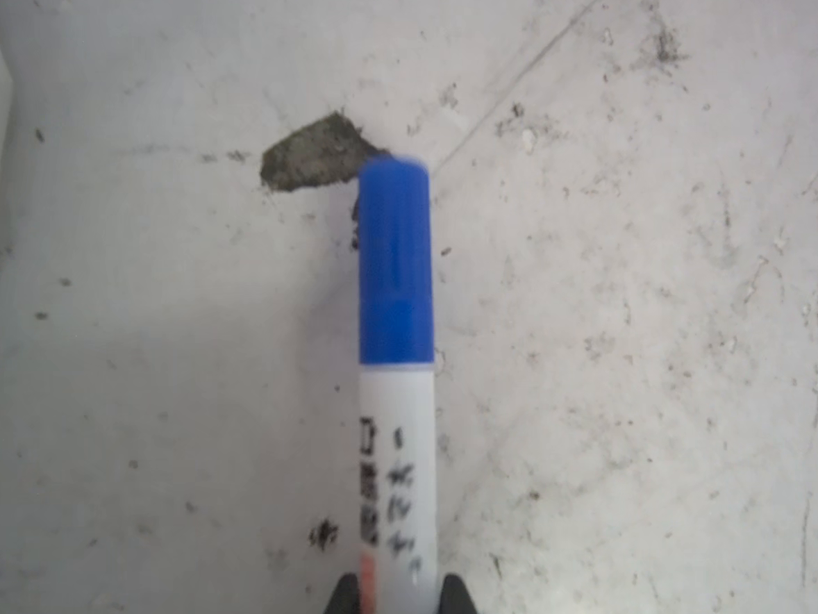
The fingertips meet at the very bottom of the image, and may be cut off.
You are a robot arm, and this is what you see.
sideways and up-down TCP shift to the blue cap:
0.2 cm left and 5.3 cm up
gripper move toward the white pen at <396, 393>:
0.2 cm left, 4.3 cm up and 0.6 cm forward
